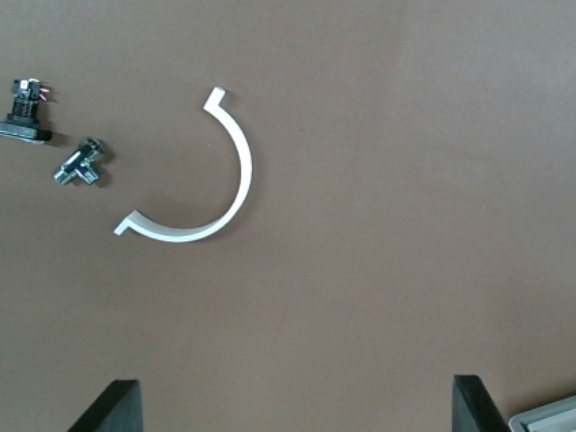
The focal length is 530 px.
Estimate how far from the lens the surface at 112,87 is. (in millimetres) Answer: That's 568 mm.
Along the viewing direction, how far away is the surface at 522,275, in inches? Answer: Around 23.0 in.
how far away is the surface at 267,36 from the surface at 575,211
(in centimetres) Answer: Around 38.5 cm, point to point.
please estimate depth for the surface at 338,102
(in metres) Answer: Looks like 0.552 m.
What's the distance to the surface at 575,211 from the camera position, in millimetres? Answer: 559 mm, roughly.
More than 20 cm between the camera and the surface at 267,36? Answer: yes
